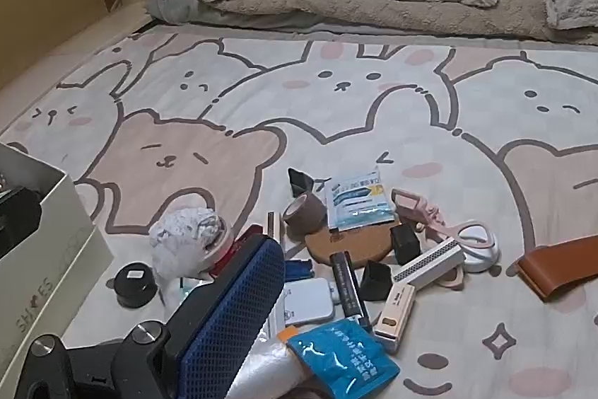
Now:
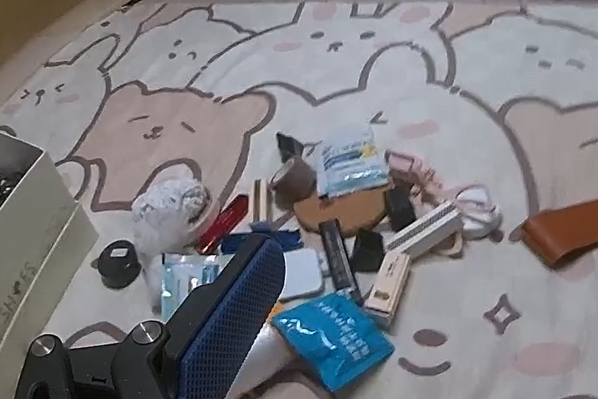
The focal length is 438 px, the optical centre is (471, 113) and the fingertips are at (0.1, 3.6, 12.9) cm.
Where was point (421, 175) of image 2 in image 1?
[426, 213]
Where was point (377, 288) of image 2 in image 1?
[384, 315]
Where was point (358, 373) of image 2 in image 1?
[366, 392]
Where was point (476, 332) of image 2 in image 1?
[475, 356]
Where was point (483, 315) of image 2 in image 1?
[482, 341]
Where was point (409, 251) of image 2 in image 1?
[414, 283]
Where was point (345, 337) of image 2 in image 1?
[356, 359]
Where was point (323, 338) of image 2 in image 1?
[335, 359]
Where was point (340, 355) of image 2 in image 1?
[351, 375]
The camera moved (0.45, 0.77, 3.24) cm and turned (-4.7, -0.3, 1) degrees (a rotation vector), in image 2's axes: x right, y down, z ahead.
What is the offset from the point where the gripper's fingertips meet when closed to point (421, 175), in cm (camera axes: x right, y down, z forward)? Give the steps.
In image 1: (426, 213)
Lens distortion: small
Without the rotation = (426, 213) rotated by (4.7, 0.3, -1) degrees = (430, 177)
Parallax in x = 430 - 421 = 9 px, too small to triangulate
Depth ≈ 38.9 cm
Right of the camera = (x - centre x) * depth / focal length = (421 - 471) * 38.9 / 438 = -4.4 cm
Down from the camera = (y - centre y) * depth / focal length = (175 - 113) * 38.9 / 438 = 5.5 cm
From the fingertips = (right, down, depth) - fingertips = (-4.4, 5.5, 38.9) - (0.1, 3.6, 12.9) = (-4.5, 1.9, 26.0) cm
Is that point where the fingertips would close? no
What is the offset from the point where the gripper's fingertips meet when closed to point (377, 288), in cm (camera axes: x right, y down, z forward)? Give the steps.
In image 1: (384, 315)
Lens distortion: large, but it mostly cancels out here
Without the rotation = (384, 315) rotated by (4.7, 0.3, -1) degrees = (392, 274)
Parallax in x = 392 - 377 = 15 px
Pixels from centre = 392 - 471 = -79 px
Depth = (focal length * move right - pixels from centre * move ahead) / parallax = (438 * 0.45 - (-79) * 3.24) / 15 = (197.1 - (-255.96)) / 15 = 453.06 / 15 = 30.2 cm
Right of the camera ≈ -7.0 cm
Down from the camera ≈ 13.0 cm
From the fingertips = (right, down, depth) - fingertips = (-7.0, 13.0, 30.2) - (0.1, 3.6, 12.9) = (-7.1, 9.4, 17.3) cm
Is that point where the fingertips would close? no
